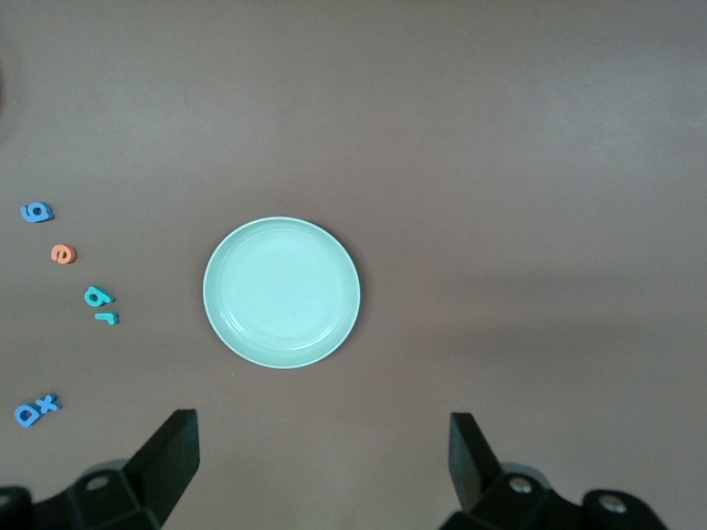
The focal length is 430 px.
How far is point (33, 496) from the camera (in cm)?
63.1
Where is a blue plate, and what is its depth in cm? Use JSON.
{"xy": [281, 281], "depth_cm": 55.9}
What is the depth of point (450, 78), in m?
0.513
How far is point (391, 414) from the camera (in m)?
0.599
